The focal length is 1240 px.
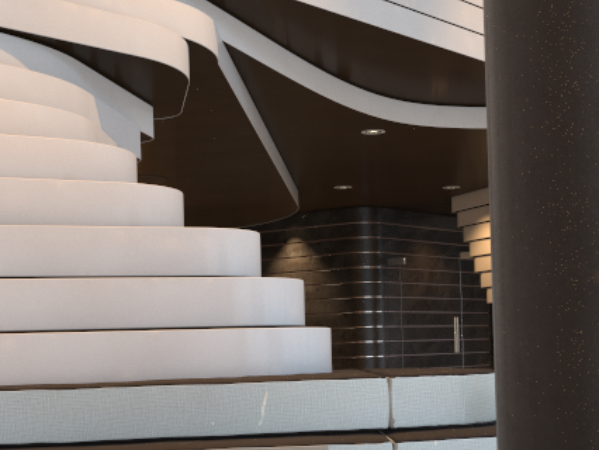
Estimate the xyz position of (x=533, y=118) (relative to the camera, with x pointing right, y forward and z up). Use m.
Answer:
(0.34, 1.81, 0.15)

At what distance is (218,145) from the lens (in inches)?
367

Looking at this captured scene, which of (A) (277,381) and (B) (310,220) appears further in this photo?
(B) (310,220)

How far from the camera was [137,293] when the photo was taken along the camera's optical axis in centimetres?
417

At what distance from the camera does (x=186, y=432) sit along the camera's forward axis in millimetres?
3697

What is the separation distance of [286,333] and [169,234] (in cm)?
54

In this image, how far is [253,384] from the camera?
3741 mm

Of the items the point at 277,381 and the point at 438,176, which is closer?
the point at 277,381

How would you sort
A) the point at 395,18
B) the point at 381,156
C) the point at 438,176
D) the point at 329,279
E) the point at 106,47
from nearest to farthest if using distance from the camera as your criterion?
the point at 106,47 < the point at 395,18 < the point at 381,156 < the point at 438,176 < the point at 329,279

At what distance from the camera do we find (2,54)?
17.2 ft

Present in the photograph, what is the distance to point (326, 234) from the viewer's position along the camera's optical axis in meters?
15.2

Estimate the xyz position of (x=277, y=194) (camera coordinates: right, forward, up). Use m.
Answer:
(-0.21, 12.32, 0.29)

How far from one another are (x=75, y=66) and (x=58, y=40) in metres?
0.28

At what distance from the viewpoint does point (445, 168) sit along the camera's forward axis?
1201 cm

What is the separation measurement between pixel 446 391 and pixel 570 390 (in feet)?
6.98

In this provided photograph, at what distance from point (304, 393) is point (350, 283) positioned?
1122cm

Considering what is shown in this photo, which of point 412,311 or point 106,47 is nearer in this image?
point 106,47

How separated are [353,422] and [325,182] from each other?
9116mm

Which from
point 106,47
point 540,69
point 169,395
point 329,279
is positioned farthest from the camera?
point 329,279

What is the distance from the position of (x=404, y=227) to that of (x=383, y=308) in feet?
3.34

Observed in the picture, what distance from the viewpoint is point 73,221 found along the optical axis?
173 inches

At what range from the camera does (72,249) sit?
4.20 meters

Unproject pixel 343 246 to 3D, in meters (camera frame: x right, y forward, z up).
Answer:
(0.54, 15.06, -0.27)
